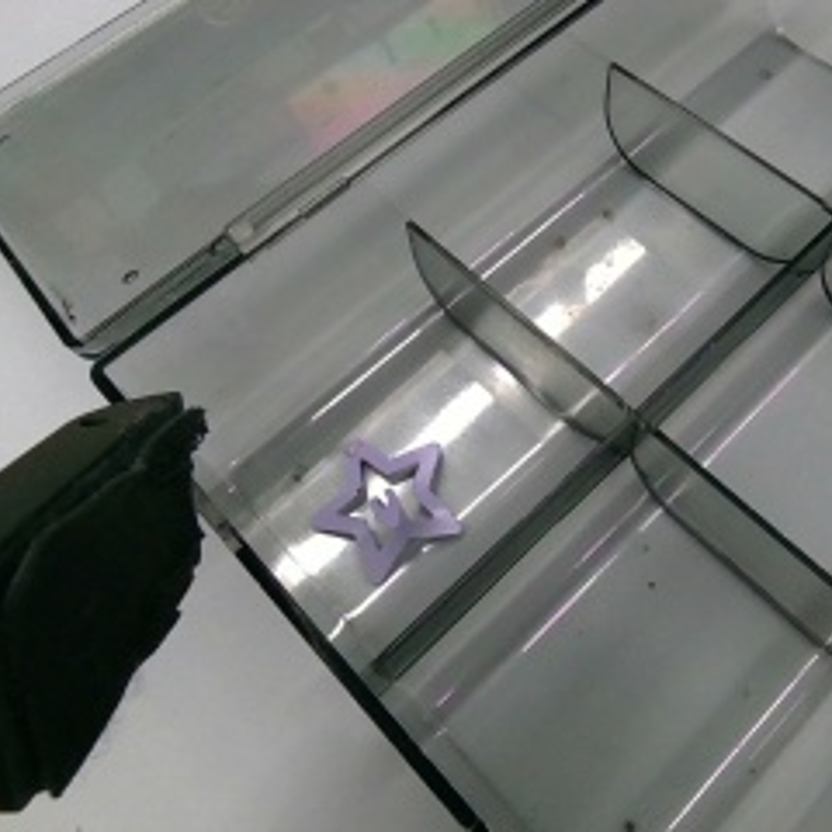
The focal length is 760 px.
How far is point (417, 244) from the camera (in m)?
0.151
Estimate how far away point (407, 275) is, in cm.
17.3
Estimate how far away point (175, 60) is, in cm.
20.7
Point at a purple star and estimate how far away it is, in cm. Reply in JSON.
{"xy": [417, 462], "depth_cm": 15.3}
